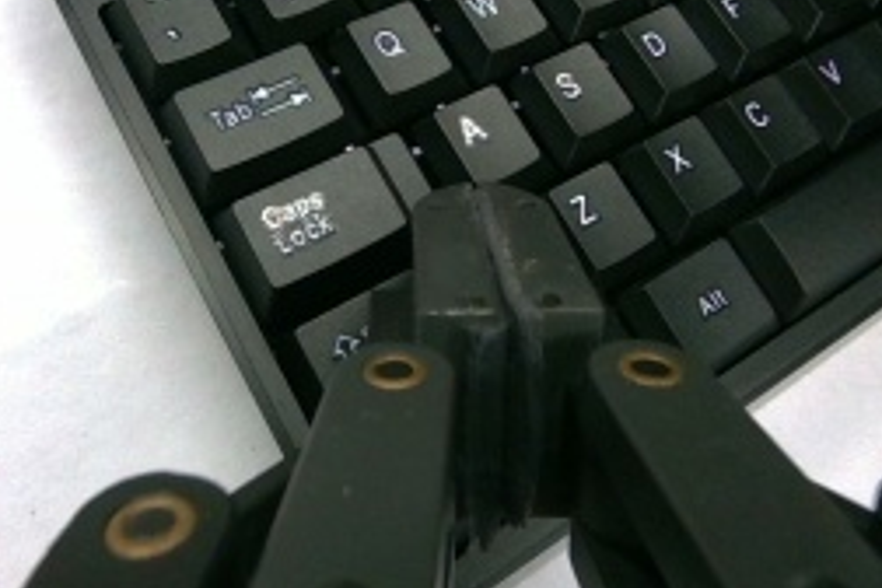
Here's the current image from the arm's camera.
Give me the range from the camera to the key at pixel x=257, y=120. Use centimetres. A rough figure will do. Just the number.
11
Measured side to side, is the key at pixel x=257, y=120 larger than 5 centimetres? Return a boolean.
False
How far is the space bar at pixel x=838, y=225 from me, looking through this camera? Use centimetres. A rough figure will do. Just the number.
12
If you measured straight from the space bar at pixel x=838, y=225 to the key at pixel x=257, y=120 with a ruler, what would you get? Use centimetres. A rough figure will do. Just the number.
9
